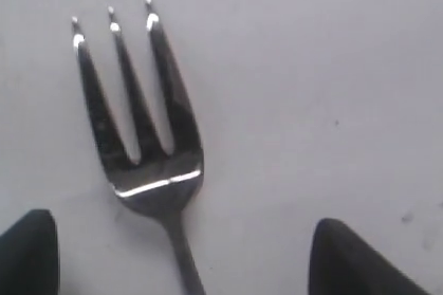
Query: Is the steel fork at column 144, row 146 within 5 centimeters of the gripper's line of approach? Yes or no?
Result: yes
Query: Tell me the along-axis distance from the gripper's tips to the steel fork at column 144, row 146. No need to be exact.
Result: 2 centimeters
